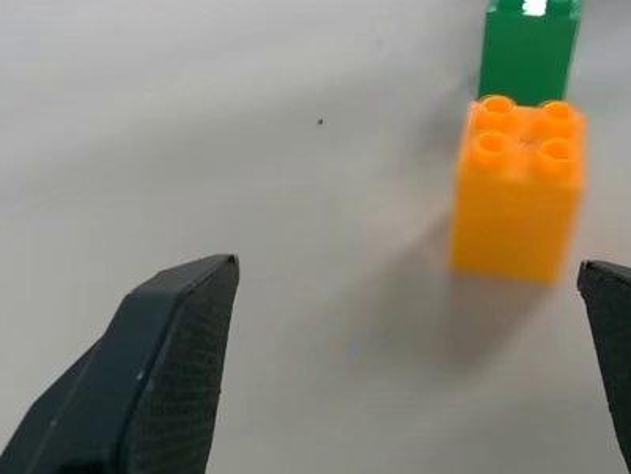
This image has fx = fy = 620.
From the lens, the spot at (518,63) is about nine inches away.
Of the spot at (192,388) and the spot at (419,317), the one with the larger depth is the spot at (419,317).
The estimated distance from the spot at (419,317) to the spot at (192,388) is four inches.
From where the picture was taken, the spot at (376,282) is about seven inches away.
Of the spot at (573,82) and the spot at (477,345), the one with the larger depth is the spot at (573,82).
